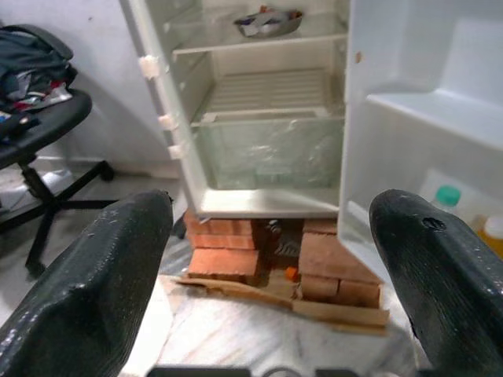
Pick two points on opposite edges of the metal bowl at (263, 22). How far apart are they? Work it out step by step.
Physical size: about 14.0 cm
Edge pixels: (234, 22), (300, 22)
Size in the image = 300 - 234 = 66 px
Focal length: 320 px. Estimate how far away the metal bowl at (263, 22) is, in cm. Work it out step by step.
Distance from the camera = focal length * physical size / size in the image = 320 * 14.0 / 66 = 67.9 cm
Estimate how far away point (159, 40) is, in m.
0.66
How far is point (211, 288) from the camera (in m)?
0.95
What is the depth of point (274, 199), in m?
0.89
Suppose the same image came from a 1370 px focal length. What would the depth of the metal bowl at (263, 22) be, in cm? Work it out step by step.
Distance from the camera = focal length * physical size / size in the image = 1370 * 14.0 / 66 = 290.6 cm
